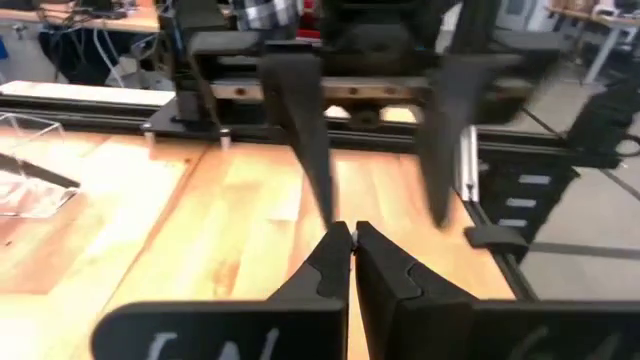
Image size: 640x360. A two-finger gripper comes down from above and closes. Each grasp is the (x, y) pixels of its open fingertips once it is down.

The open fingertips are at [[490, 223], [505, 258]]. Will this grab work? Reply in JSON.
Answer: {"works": true}

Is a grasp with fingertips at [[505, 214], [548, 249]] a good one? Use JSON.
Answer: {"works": false, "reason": "misses"}

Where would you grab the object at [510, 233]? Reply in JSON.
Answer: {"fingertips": [[484, 223], [503, 256]]}

